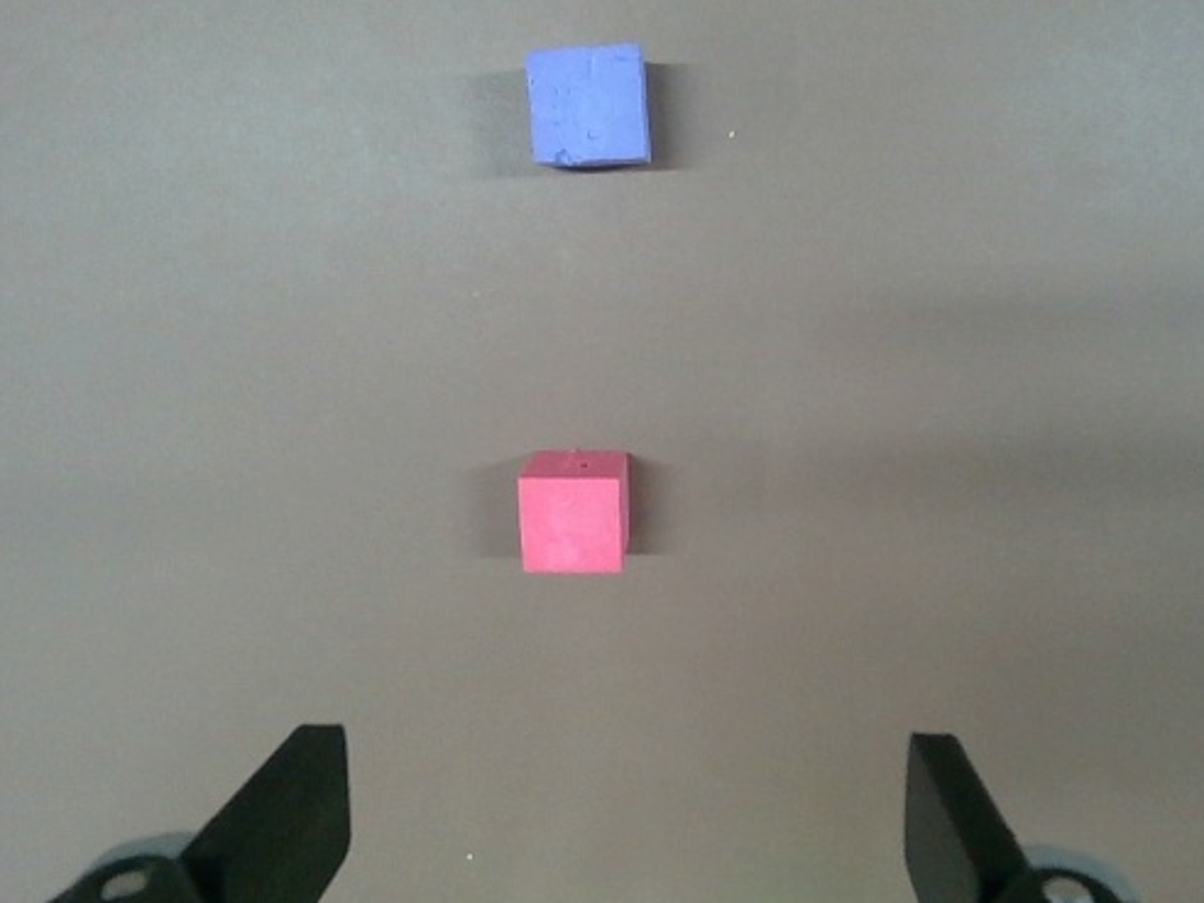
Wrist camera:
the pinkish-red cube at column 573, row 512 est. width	6 cm.
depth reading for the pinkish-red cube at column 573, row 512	56 cm.
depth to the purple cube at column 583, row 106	51 cm.
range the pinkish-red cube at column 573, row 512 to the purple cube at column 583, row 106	23 cm.
